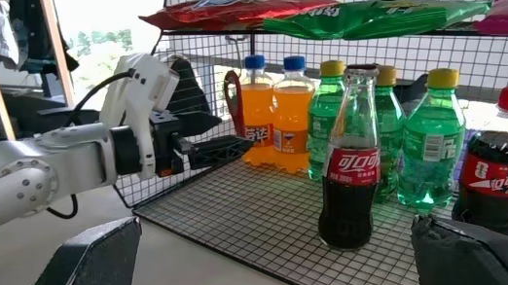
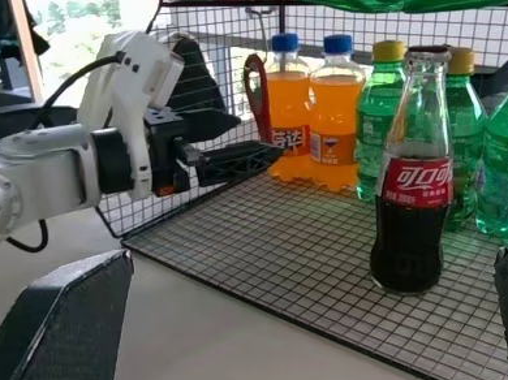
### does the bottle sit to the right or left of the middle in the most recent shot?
Right

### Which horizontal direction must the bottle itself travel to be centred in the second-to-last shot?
Left

